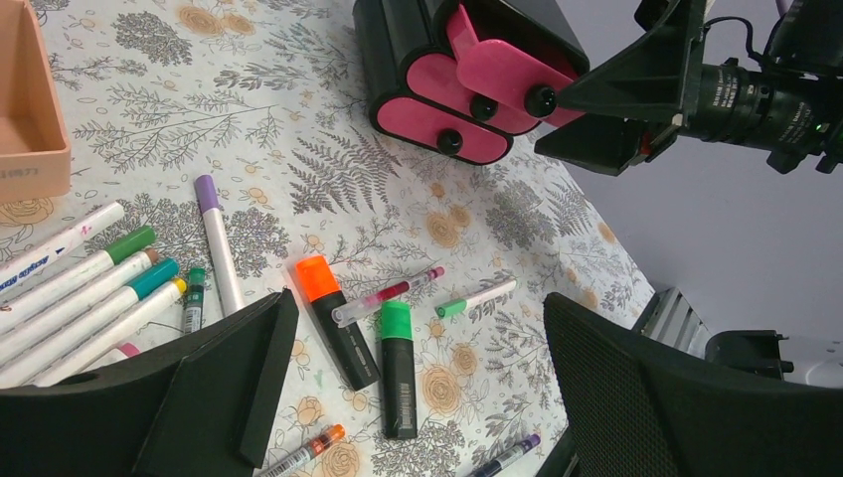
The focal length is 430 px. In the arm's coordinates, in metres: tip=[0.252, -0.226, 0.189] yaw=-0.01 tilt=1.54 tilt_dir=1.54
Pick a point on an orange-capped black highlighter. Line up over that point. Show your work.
Orange-capped black highlighter: pixel (352, 355)
Spot straight below the gripper: (260, 419)
Error right in the image ≈ 0.051 m
Error up in the image ≈ 0.050 m
Image right, in the arm's axes = (cos(yaw), sin(yaw)) = (cos(-0.01), sin(-0.01)) = (1.000, -0.010)
Image up, in the arm's axes = (-sin(yaw), cos(yaw)) = (0.010, 1.000)
Move = error right · image right + error up · image up = 0.051 · (1.000, -0.010) + 0.050 · (0.010, 1.000) = (0.051, 0.049) m
Target = tip + move = (0.252, -0.226) + (0.051, 0.049) = (0.303, -0.177) m
Length of the move = √(0.051² + 0.049²) = 0.071 m
Lined up already (within 0.02 m)? 0.071 ≥ 0.02, so no
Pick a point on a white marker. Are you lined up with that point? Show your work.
White marker: pixel (42, 255)
Spot straight below the gripper: (260, 419)
Error right in the image ≈ -0.141 m
Error up in the image ≈ 0.062 m
Image right, in the arm's axes = (cos(yaw), sin(yaw)) = (cos(-0.01), sin(-0.01)) = (1.000, -0.010)
Image up, in the arm's axes = (-sin(yaw), cos(yaw)) = (0.010, 1.000)
Move = error right · image right + error up · image up = -0.141 · (1.000, -0.010) + 0.062 · (0.010, 1.000) = (-0.140, 0.063) m
Target = tip + move = (0.252, -0.226) + (-0.140, 0.063) = (0.112, -0.163) m
Length of the move = √((-0.140)² + 0.063²) = 0.154 m
Lined up (within 0.02 m)? 0.154 ≥ 0.02, so no
